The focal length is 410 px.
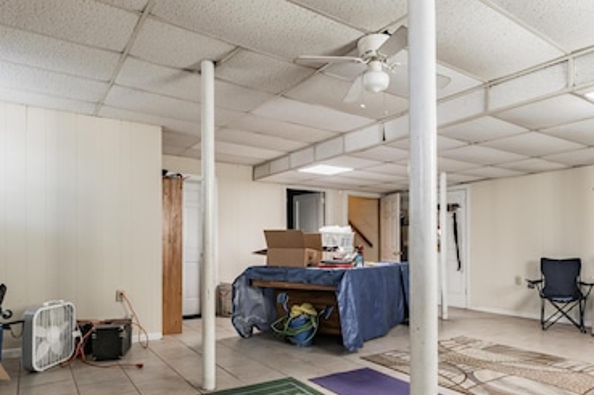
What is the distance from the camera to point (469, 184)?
7859mm

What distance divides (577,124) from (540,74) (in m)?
1.26

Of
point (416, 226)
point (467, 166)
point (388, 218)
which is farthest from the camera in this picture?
point (388, 218)

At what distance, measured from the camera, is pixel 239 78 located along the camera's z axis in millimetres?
3663

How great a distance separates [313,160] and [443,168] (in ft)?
7.09

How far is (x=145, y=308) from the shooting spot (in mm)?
4869

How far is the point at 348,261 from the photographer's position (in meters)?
4.94

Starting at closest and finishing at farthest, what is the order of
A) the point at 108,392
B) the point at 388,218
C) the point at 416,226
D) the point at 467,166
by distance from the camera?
the point at 416,226 → the point at 108,392 → the point at 467,166 → the point at 388,218

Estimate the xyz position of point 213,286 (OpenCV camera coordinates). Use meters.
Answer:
(-0.66, 0.72, 3.24)

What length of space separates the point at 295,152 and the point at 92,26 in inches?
148

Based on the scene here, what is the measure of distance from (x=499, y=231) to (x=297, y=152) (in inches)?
154

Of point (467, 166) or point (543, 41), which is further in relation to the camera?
point (467, 166)

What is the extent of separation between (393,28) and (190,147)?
12.8 ft

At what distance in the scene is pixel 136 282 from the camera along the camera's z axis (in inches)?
191

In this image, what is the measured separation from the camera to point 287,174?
710cm

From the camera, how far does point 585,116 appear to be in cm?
408

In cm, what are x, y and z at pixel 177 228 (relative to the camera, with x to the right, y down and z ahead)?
(-158, 44, 548)

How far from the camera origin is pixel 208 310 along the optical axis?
3165 mm

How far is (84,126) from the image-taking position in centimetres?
478

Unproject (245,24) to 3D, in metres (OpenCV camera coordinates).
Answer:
(-0.33, -1.10, 2.84)

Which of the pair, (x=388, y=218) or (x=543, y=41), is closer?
(x=543, y=41)

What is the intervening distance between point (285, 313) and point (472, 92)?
312 centimetres

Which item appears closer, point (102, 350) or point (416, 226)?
point (416, 226)
